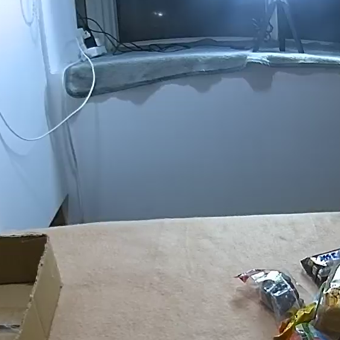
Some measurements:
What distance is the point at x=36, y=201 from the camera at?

Estimated at 30.1 inches.

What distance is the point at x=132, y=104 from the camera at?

Estimated at 34.9 inches.

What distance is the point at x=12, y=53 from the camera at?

Estimated at 26.3 inches.

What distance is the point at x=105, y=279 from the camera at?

Estimated at 15.9 inches.

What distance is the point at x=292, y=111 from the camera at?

Estimated at 34.5 inches.

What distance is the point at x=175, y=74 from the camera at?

Estimated at 33.9 inches.

